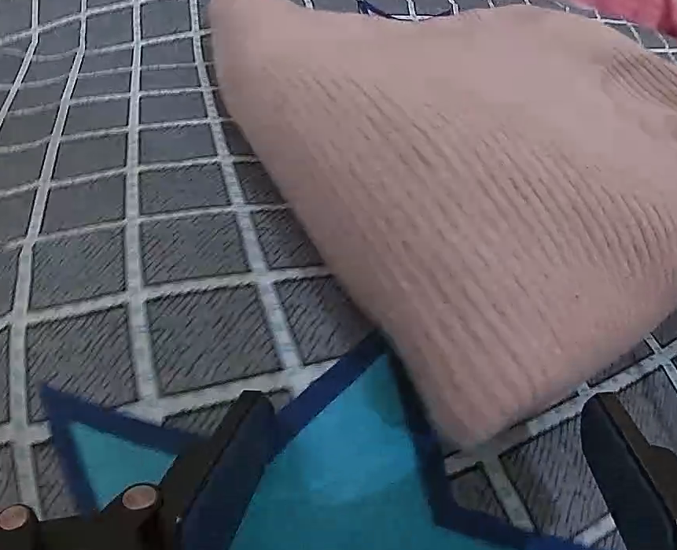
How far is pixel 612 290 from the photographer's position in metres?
0.114

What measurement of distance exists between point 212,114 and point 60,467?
0.184 meters

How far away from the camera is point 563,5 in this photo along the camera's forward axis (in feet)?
1.284

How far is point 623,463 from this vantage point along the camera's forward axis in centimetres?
8.0

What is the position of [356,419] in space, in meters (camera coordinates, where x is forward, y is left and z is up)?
(0.129, -0.004, -0.040)

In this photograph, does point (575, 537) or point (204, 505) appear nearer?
point (204, 505)

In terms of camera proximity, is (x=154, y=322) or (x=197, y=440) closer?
(x=197, y=440)

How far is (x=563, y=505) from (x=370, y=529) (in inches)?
2.24

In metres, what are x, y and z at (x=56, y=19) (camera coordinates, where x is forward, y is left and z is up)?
(0.275, 0.218, 0.181)

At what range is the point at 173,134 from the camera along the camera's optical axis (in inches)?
8.56

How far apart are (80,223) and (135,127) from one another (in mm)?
75

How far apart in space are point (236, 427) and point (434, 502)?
0.187 ft

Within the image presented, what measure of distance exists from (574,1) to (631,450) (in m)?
0.498

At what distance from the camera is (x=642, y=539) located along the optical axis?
0.067 meters

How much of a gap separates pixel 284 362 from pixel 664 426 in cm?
13.0

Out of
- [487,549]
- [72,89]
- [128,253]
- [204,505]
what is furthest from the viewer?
[72,89]

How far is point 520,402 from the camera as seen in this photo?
0.358ft

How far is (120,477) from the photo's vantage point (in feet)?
0.362

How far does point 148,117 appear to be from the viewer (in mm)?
227

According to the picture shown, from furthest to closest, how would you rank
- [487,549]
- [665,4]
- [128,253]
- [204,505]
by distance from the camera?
[665,4]
[128,253]
[487,549]
[204,505]

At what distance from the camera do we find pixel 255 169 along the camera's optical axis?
203 millimetres

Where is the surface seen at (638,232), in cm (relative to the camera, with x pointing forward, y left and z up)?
(11.5, -8.2, 1.2)
